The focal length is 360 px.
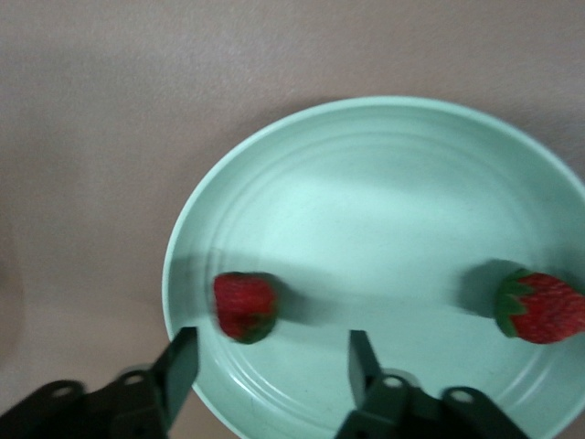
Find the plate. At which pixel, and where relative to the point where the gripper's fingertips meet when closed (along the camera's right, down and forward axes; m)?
[384,183], offset (0.050, -0.080, -0.005)

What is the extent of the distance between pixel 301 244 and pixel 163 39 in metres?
0.113

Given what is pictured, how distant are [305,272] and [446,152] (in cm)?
8.5

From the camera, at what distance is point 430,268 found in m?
0.170

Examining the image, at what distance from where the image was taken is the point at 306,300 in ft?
0.605

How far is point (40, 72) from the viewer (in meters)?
0.170

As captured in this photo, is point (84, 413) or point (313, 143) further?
point (313, 143)

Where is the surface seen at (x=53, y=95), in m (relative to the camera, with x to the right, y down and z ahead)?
(-0.119, -0.063, 0.173)

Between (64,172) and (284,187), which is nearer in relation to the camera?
(284,187)

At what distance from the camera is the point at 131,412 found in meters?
0.089

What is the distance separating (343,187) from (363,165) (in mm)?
13

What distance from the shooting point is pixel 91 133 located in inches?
6.96

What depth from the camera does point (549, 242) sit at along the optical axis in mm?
152

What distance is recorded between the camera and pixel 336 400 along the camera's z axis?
0.656ft

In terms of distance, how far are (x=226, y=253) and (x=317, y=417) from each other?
0.362ft

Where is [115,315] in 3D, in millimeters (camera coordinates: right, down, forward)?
(-108, 55, 211)

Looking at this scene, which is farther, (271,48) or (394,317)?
(394,317)

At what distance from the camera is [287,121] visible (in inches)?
5.54
